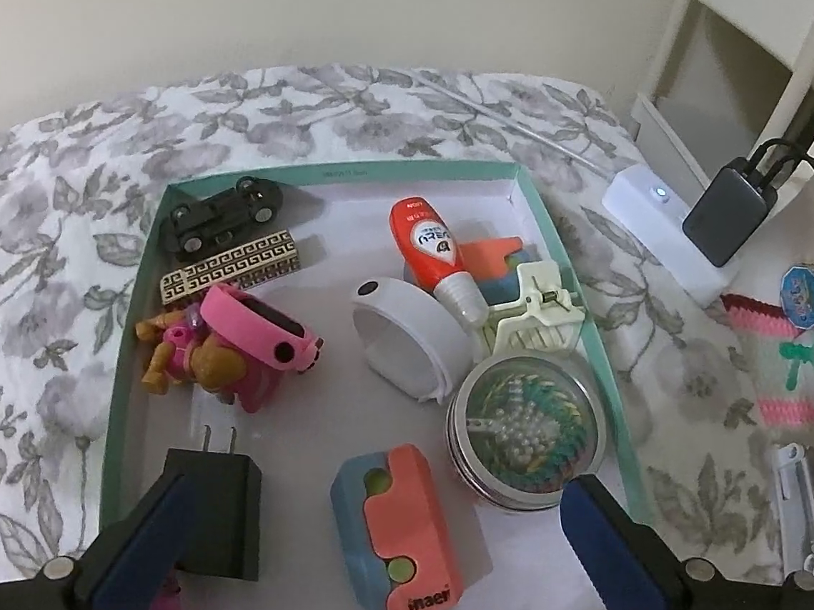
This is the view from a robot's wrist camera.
[request] If the pink watch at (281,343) and the white power strip swapped places, which one would move rightward in the picture, the white power strip or the pink watch?
[reply] The pink watch.
[request] If this photo were rotated 90 degrees clockwise, would the white power strip be below or above the pink watch?
[reply] Below.
